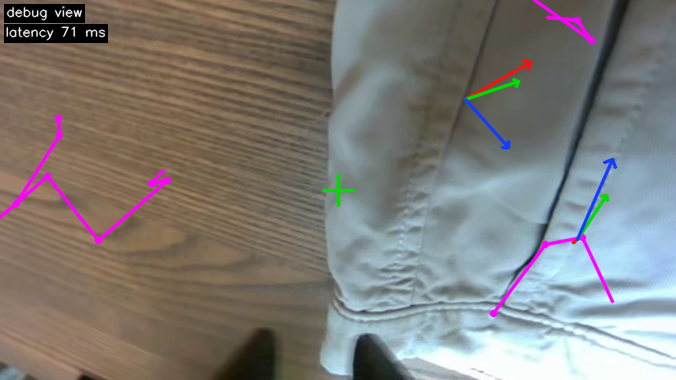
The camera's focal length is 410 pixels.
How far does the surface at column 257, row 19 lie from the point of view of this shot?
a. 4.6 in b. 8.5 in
a
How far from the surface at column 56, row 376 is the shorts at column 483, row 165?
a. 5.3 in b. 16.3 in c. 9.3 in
b
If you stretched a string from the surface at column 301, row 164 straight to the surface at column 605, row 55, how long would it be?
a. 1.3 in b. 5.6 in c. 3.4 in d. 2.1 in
c
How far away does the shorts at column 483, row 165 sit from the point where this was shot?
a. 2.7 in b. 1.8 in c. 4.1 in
c
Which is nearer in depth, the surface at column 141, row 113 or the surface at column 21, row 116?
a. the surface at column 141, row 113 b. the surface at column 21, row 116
a
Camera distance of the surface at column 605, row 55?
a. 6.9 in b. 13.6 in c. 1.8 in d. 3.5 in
d
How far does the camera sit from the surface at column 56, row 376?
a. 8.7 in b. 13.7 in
b
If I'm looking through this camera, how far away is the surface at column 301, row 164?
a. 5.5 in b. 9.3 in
a
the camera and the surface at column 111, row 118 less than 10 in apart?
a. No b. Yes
b
